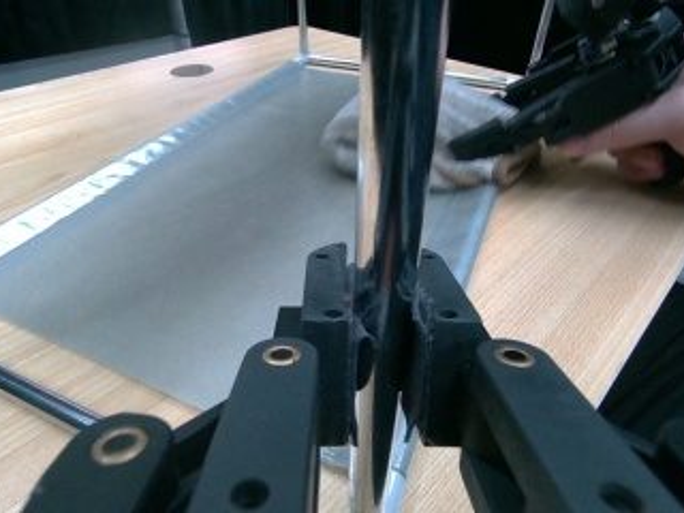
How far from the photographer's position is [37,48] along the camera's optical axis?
1608 mm

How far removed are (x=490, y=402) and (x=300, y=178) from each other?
11.47 inches

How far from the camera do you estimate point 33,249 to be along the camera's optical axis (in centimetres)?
27.0

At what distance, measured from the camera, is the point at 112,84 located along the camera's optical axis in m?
0.502

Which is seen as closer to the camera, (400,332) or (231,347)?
(400,332)

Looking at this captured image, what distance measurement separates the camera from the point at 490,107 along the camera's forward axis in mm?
330

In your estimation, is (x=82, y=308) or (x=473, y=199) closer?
(x=82, y=308)

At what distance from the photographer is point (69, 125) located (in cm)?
41.4

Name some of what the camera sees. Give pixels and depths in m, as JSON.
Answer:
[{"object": "beige towel", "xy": [449, 129], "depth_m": 0.338}, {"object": "small round dark cap", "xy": [191, 71], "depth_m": 0.542}]

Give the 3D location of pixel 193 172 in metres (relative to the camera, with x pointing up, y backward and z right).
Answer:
(0.064, -0.348, -0.113)

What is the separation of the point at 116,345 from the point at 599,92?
29.6cm

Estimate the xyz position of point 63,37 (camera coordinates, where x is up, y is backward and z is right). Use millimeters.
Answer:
(801, -1647, -1019)

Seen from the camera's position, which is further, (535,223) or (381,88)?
(535,223)

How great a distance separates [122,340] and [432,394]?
7.15 inches

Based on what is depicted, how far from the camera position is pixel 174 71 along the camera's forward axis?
1.776 feet

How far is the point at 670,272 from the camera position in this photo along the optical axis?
0.872 feet

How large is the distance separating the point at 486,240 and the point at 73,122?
1.247 ft

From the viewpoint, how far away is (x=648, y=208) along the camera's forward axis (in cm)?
32.0
